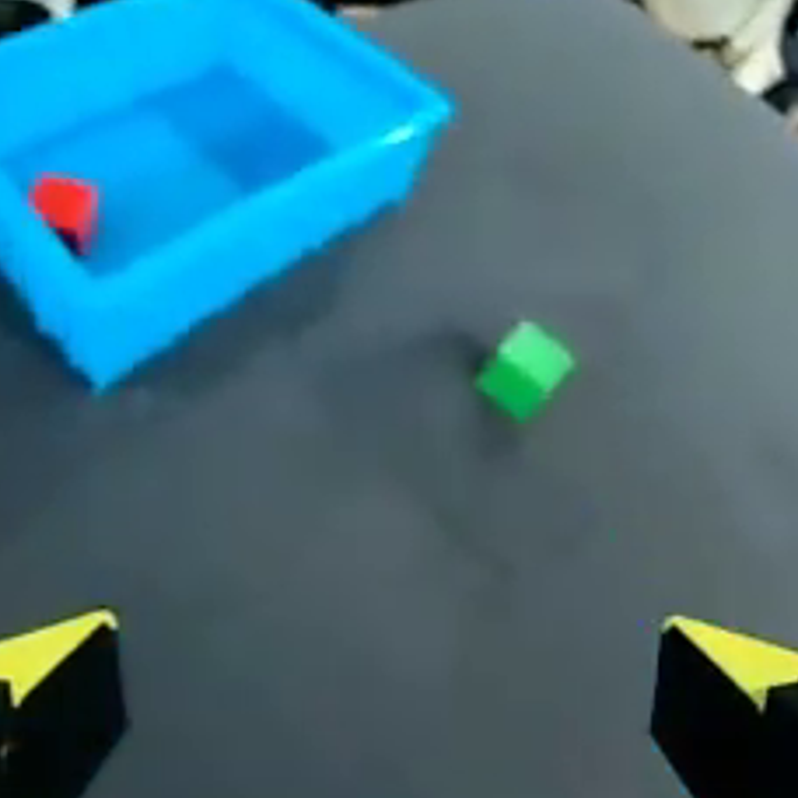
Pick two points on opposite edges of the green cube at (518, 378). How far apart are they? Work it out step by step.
Physical span: about 4.3 cm
Edges: (497, 406), (551, 338)
Span in pixels = sqrt((551 - 497)^2 + (406 - 338)^2) = 87 px
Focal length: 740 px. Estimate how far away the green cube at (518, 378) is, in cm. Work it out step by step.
Depth = focal length * physical span / span in pixels = 740 * 4.3 / 87 = 36.6 cm
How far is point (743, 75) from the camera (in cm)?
181.4
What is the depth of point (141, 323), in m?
0.290
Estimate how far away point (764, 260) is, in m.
0.529
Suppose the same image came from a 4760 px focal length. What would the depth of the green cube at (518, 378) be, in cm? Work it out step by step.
Depth = focal length * physical span / span in pixels = 4760 * 4.3 / 87 = 235.3 cm
